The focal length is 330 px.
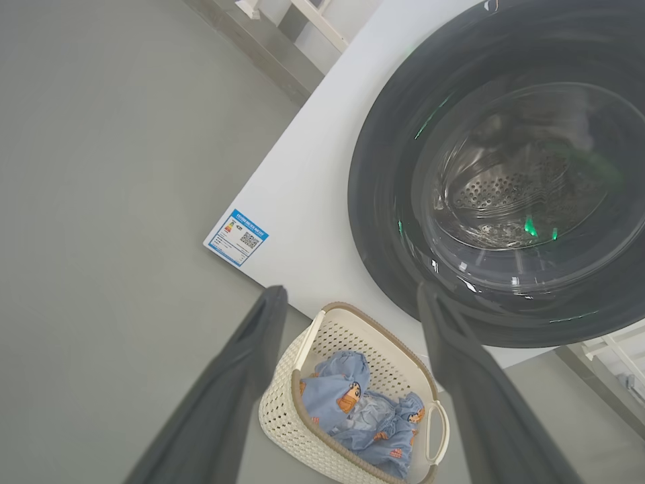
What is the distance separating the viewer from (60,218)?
498 millimetres

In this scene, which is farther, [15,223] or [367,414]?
[367,414]

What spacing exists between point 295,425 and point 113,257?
1.152 ft

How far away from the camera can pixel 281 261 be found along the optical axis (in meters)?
0.578

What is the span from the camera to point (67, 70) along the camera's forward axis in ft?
2.126

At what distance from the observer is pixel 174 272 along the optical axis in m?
0.562

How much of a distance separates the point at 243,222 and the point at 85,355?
25.9cm

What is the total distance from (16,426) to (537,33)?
0.654 meters

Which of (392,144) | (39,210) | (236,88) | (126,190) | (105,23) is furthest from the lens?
(236,88)

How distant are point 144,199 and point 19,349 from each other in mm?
281

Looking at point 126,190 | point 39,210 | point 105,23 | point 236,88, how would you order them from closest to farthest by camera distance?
point 39,210 < point 126,190 < point 105,23 < point 236,88

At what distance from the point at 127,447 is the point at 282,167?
0.383m

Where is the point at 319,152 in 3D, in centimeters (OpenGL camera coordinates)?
(-0.4, 11.7, -44.0)

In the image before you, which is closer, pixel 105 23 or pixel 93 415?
pixel 93 415

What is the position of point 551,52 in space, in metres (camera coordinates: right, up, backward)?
(0.236, 0.197, -0.309)

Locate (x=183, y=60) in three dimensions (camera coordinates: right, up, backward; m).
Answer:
(-0.360, 0.473, -0.889)

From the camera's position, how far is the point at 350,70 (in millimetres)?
372

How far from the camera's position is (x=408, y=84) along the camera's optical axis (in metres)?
0.339

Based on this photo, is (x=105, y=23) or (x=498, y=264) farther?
(x=105, y=23)

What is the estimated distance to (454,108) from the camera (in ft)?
1.207

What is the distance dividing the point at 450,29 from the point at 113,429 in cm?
56.6

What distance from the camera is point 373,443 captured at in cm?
53.5

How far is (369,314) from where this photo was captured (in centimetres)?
61.1
